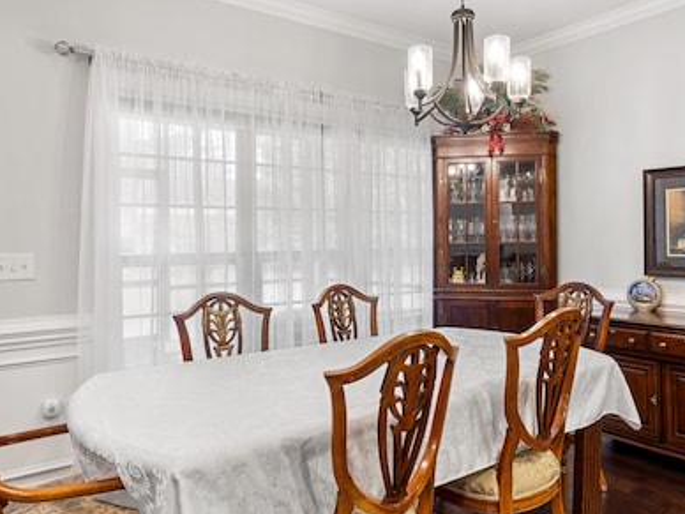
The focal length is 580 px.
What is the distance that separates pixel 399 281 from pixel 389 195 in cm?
64

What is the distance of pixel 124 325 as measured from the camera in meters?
3.15

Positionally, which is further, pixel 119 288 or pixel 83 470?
pixel 119 288

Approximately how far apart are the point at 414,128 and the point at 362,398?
115 inches

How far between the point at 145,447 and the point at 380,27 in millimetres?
3460

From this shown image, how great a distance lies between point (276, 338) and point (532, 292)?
1872mm

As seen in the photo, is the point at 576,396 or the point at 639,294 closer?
the point at 576,396

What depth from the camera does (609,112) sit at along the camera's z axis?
3964 mm

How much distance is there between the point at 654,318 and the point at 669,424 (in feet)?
1.98

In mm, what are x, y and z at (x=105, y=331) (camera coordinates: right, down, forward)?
(-1223, 381, 3060)

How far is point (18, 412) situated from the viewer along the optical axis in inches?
116

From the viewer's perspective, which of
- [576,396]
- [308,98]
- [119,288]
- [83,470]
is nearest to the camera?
[83,470]

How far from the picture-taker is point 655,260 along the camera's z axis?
367cm

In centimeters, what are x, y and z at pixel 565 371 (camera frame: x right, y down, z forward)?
(80, 41, 205)

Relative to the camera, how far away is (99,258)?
3.03 metres

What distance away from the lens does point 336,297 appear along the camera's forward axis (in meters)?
3.29

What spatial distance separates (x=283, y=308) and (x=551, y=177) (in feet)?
7.14

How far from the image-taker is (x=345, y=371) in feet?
4.54

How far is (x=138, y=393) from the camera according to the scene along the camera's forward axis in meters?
2.01

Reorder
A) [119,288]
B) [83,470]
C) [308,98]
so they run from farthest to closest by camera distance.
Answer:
[308,98] > [119,288] > [83,470]

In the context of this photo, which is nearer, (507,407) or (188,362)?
(507,407)

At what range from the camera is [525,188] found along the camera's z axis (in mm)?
4225

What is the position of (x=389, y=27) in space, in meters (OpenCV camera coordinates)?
(0.34, -1.66, 4.15)
